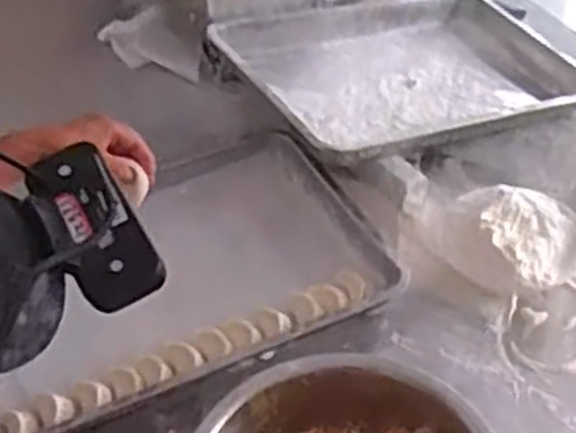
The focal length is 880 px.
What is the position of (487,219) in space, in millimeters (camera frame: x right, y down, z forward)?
(226, 4, 991)

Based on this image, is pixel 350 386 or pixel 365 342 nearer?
pixel 350 386

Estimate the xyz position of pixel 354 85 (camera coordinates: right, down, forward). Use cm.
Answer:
(9.4, -17.9, 124.7)

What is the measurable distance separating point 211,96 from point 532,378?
64.4 centimetres

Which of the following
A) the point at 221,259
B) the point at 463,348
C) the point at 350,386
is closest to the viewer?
the point at 350,386

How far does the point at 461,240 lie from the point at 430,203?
0.13m

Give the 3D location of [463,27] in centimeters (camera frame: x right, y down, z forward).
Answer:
(28.3, -29.9, 144.1)

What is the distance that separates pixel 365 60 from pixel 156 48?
12.46 inches

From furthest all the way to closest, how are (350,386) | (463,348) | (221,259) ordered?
(221,259) → (463,348) → (350,386)

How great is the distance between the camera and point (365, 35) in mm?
1358

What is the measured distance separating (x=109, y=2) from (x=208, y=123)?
391 mm

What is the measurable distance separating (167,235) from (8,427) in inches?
12.66

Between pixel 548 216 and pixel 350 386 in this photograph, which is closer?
pixel 350 386

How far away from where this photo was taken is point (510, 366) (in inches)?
36.80

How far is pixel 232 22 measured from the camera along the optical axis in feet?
4.10

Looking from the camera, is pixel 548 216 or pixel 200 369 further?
pixel 548 216

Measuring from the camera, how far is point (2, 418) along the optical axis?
2.875 feet

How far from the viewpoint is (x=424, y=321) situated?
3.258 ft

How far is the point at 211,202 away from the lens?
1.14 m

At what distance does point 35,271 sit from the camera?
1.511 feet

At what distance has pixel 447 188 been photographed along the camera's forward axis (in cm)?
115.8

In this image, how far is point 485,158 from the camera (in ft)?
3.90

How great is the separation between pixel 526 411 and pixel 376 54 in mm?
632
